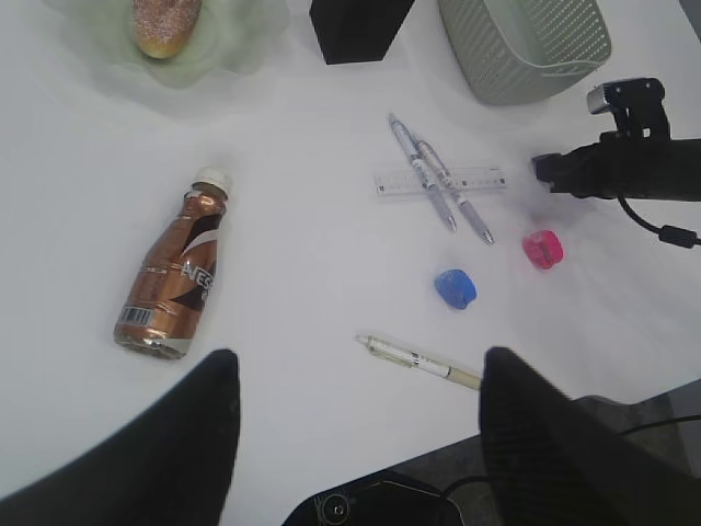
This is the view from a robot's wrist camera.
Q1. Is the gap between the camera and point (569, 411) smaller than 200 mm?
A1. Yes

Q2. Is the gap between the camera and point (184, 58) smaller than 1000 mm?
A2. Yes

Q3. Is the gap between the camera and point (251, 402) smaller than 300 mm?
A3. No

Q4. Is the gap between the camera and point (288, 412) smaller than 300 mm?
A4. No

